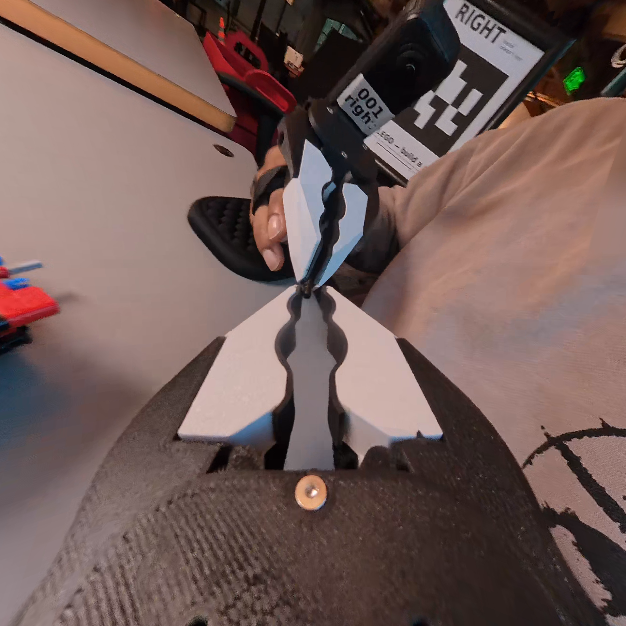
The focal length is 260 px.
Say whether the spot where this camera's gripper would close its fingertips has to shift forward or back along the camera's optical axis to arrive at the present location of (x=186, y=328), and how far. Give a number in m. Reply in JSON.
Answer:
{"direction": "forward", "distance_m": 0.038}

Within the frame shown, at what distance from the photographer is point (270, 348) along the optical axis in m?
0.09

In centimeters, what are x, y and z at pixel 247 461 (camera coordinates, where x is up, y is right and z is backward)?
(-3.3, -1.4, -5.8)

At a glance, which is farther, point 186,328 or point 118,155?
point 118,155

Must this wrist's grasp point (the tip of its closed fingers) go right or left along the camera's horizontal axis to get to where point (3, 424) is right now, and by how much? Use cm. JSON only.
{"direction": "left", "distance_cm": 13.4}

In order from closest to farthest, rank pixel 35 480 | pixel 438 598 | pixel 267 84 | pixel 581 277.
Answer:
pixel 438 598
pixel 35 480
pixel 581 277
pixel 267 84

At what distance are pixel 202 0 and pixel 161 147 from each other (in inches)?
233.75

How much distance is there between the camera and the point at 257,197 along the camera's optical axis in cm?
19.3

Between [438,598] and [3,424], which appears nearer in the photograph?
[438,598]

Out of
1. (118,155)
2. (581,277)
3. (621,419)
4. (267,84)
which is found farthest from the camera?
(267,84)

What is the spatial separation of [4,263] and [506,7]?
2.482ft

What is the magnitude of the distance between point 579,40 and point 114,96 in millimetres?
5449

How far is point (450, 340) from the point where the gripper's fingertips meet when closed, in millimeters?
124

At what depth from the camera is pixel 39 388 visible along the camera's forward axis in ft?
0.42

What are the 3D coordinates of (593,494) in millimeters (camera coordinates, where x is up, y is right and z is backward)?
(-97, 150, -140)

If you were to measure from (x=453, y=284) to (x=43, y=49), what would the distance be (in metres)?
0.59

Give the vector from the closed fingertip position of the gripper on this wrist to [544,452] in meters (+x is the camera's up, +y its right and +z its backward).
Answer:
(-0.097, 0.138, -0.004)

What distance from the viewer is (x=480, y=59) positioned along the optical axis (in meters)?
0.47

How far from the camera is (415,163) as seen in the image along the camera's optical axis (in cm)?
56.7

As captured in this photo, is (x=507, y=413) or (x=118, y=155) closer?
(x=507, y=413)

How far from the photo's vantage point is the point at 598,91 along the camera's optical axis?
10.697 feet

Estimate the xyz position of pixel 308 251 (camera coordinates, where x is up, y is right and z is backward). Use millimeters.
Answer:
(36, -3, -153)

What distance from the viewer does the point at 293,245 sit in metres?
0.16

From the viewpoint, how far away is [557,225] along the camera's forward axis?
0.20 meters

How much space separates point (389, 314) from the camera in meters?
0.26

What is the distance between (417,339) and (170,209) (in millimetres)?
275
